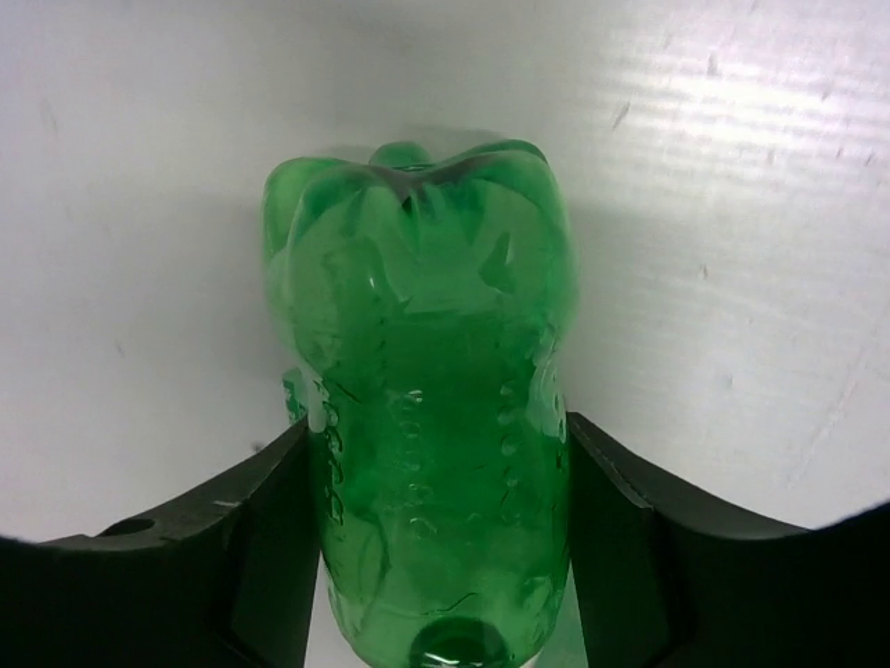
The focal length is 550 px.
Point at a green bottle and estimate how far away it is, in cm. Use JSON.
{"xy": [422, 277], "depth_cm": 9.3}
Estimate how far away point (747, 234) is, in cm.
12.9
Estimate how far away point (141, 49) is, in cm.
13.3
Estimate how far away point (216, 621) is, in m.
0.074
